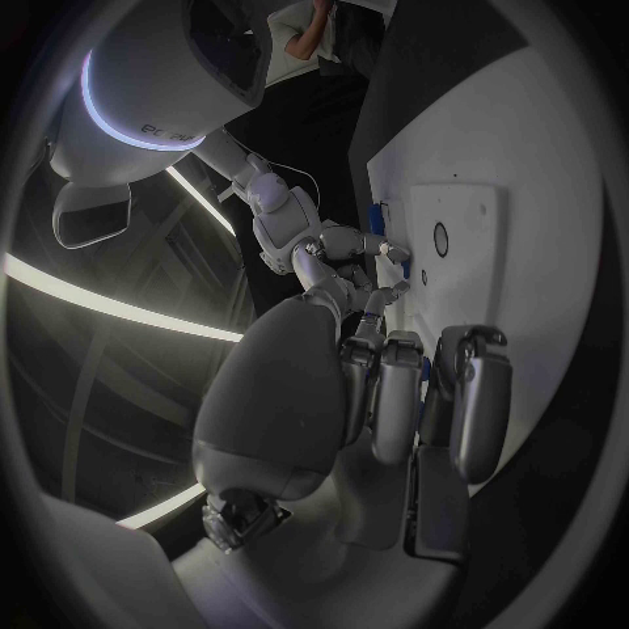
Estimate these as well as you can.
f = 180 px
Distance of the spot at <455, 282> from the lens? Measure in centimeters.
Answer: around 9.9 centimeters
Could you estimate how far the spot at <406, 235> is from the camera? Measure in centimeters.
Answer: around 19.3 centimeters
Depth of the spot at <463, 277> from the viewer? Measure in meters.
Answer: around 0.088 meters
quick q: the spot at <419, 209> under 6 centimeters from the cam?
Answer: no
